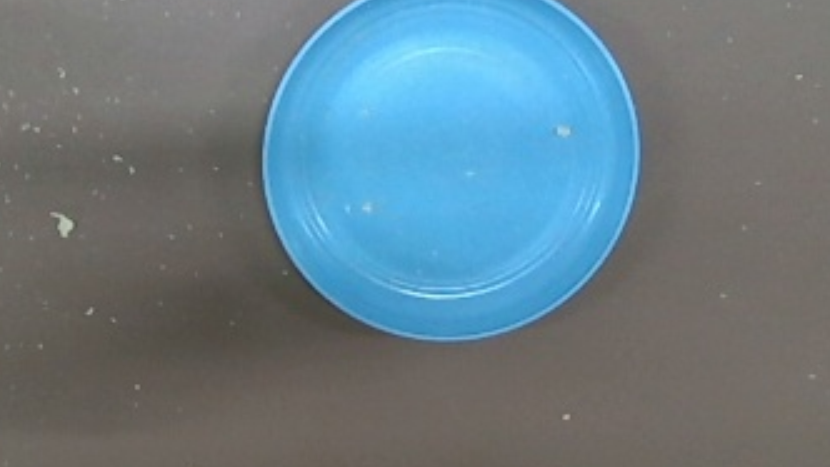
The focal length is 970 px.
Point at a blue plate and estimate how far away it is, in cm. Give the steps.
Pixel: (453, 128)
Opposite edges: (263, 156), (638, 156)
Size in the image = 638 − 263 = 375 px
True size ≈ 19.9 cm
Depth = focal length × true size / size in the image = 970 × 19.9 / 375 = 51.5 cm
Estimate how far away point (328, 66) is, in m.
0.51
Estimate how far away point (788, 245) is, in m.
0.55
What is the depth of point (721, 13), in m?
0.52
